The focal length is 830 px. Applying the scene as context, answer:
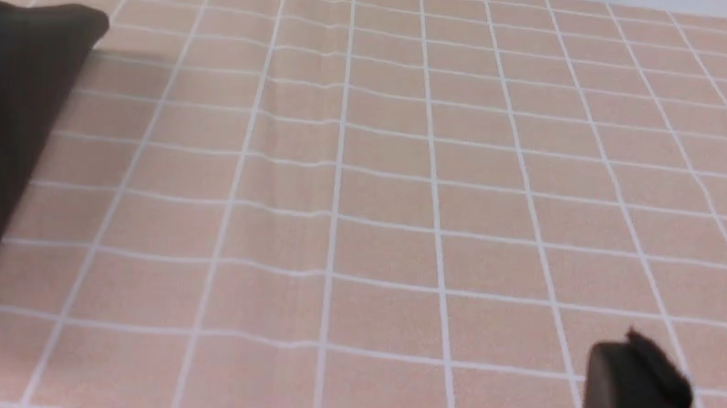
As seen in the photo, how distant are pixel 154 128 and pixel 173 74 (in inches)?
2.16

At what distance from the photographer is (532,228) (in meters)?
0.378

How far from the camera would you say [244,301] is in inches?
12.58

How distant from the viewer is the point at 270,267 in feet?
1.102

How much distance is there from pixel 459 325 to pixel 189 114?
7.13 inches

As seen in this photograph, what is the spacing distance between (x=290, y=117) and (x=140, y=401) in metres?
0.189

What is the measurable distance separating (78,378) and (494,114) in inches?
10.41

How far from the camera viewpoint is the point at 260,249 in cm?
34.4

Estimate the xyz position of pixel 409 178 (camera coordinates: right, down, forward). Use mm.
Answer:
(22, -12, 396)

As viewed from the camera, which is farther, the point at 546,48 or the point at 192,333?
the point at 546,48

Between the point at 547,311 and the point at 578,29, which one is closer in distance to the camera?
the point at 547,311

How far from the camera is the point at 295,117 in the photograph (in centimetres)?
42.8

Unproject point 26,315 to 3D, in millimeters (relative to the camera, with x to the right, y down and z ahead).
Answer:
(-119, 40, 302)

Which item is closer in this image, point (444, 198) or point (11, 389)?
point (11, 389)

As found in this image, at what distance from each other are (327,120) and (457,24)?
162 mm

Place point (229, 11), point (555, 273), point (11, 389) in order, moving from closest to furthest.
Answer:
point (11, 389) < point (555, 273) < point (229, 11)

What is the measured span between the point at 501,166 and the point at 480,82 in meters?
0.087

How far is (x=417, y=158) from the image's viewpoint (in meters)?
0.413

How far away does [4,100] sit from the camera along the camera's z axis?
0.358 meters

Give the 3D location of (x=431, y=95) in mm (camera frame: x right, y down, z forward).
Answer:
(39, -62, 464)

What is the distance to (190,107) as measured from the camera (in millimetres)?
421

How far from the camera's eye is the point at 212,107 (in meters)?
0.424

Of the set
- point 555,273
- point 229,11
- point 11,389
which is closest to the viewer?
point 11,389
